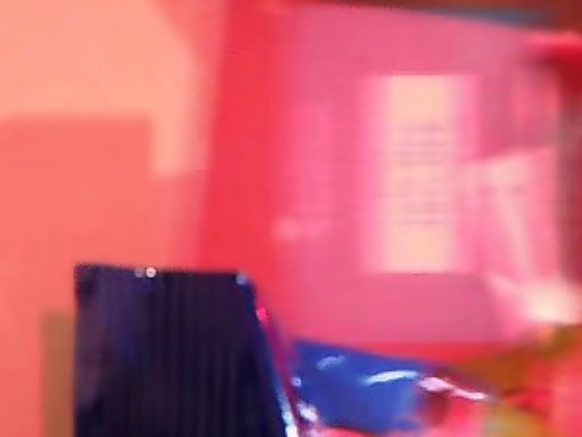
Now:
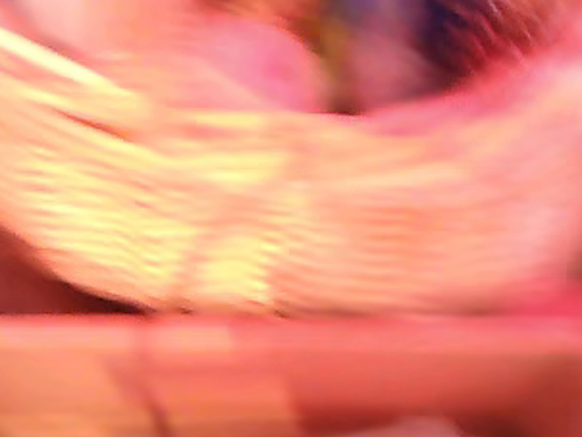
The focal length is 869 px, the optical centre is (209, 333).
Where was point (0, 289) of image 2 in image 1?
out of view
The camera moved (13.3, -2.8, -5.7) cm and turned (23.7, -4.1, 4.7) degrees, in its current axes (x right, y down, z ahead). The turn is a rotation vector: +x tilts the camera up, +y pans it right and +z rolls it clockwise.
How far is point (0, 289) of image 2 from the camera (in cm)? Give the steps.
Match in image 1: out of view, so can't triangulate
Estimated depth: about 30.4 cm
